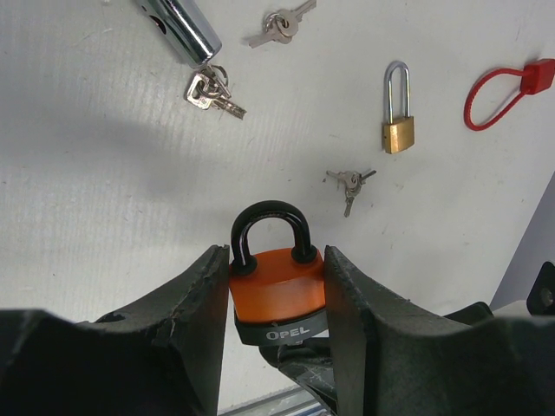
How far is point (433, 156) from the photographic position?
1.152 feet

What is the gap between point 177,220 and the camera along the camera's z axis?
0.222m

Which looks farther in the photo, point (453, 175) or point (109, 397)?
point (453, 175)

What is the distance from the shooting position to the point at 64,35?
15.6 centimetres

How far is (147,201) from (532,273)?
684 mm

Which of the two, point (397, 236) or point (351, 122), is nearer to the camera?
point (351, 122)

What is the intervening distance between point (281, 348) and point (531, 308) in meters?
0.146

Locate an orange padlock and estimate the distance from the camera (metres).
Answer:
[277,290], 0.142 metres

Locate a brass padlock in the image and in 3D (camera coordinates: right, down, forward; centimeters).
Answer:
[398,121], at (10.3, -7.7, 28.9)

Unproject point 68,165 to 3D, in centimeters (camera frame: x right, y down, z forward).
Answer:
(-11.0, -2.4, 17.6)

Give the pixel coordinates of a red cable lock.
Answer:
(506, 86)

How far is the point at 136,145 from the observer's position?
7.51 inches

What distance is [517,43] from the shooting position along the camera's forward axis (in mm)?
359

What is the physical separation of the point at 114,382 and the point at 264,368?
1.002ft

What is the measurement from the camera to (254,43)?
20.2 centimetres

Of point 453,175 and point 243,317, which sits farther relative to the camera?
point 453,175

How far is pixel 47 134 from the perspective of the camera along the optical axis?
0.166 metres

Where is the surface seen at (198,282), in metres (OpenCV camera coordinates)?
(-0.023, 0.021, 0.098)

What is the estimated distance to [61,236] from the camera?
187 millimetres

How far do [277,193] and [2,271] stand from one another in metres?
0.172
